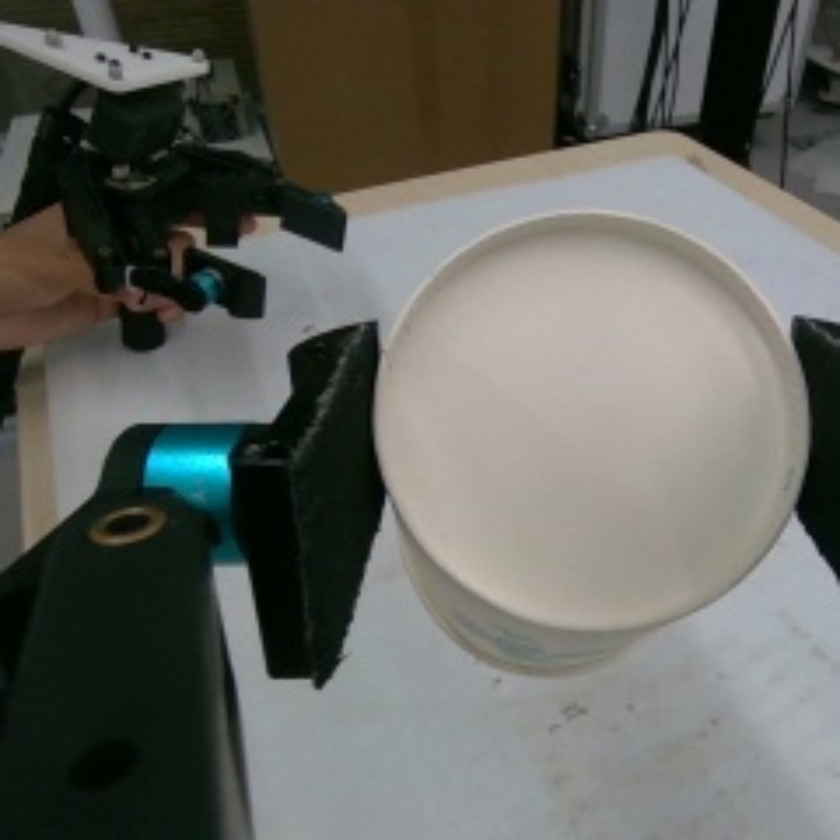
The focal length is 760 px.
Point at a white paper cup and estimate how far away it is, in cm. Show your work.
Position in the image: (589, 435)
Opposite edges: (476, 244), (688, 615)
Size in pixels = sqrt((688 - 476)^2 + (615 - 244)^2) = 427 px
Physical size: about 5.4 cm
Distance from the camera = focal length * physical size / size in pixels = 760 * 5.4 / 427 = 9.6 cm
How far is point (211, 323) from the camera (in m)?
0.465
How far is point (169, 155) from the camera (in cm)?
39.4
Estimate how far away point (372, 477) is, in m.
0.098
